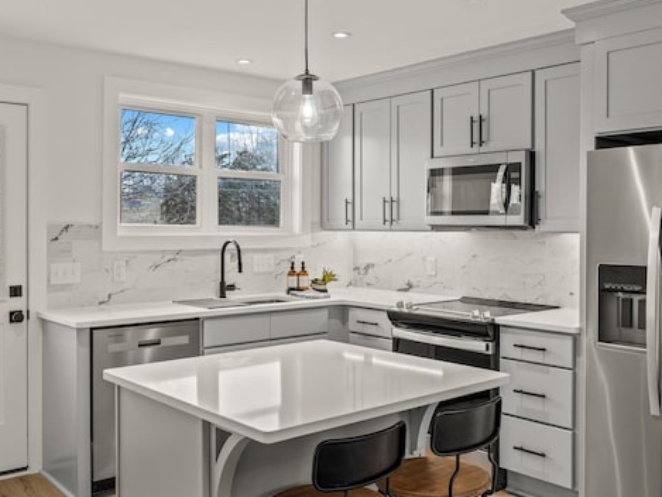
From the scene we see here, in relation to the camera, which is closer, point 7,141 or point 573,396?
point 573,396

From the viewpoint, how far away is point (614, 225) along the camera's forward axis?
302cm

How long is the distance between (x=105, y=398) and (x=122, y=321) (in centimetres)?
40

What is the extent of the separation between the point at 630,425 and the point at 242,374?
173 centimetres

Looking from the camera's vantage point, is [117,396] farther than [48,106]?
No

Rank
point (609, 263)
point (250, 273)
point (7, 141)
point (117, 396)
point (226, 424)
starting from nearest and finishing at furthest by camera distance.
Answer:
point (226, 424) < point (117, 396) < point (609, 263) < point (7, 141) < point (250, 273)

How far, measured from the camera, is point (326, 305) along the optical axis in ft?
15.1

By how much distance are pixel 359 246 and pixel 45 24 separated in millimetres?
2705

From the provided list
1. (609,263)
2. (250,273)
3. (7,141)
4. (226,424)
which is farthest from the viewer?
(250,273)

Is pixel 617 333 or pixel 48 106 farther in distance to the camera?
pixel 48 106

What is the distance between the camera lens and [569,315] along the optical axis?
3.69 meters

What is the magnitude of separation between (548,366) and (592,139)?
112 cm

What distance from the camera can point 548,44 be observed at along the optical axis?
12.1 feet

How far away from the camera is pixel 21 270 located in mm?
4048

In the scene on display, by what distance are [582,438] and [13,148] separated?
11.0 ft

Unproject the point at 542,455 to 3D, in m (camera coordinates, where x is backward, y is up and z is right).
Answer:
(-3.45, -1.02, 1.05)

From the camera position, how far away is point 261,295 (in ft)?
16.0

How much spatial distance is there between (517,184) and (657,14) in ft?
3.80

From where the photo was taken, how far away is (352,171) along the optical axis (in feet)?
16.6

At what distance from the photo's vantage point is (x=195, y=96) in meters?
4.65

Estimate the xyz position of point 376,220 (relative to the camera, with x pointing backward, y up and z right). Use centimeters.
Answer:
(-486, 19, 31)

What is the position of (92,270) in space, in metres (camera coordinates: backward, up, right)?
(-4.28, -0.13, -1.41)

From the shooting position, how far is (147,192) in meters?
4.63
